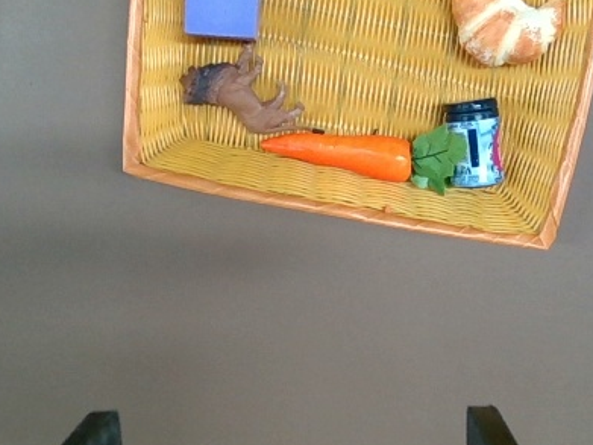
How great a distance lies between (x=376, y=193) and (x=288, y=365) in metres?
0.21

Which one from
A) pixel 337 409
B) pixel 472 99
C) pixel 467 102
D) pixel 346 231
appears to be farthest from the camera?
pixel 337 409

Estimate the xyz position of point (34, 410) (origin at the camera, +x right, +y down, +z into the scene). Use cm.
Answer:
(-27.8, 20.0, 64.8)

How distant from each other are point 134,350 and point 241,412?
131 millimetres

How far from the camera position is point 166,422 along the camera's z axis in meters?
0.64

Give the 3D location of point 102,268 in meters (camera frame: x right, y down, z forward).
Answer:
(-0.196, 0.046, 0.611)

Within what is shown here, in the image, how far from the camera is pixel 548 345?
23.72 inches

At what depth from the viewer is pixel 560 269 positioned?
0.58m

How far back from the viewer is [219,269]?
23.76 inches

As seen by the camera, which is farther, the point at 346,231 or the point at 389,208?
the point at 346,231

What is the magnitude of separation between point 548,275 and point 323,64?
1.020ft

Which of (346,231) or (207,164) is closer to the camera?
(207,164)

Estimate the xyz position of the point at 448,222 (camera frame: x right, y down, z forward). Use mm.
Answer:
(138, 0, 526)

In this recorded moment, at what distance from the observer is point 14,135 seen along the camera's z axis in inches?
23.14

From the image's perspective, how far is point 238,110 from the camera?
1.791 ft

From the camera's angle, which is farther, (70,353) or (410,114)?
(70,353)

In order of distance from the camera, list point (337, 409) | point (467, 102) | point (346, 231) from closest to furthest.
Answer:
point (467, 102)
point (346, 231)
point (337, 409)

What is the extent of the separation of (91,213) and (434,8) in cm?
38.9

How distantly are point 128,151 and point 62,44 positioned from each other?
13.9 cm

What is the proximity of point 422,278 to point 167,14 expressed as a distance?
35.0cm

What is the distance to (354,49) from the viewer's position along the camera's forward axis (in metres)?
0.55

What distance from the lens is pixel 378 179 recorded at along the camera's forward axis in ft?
1.82

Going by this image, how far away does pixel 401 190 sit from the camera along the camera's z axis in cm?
55.0
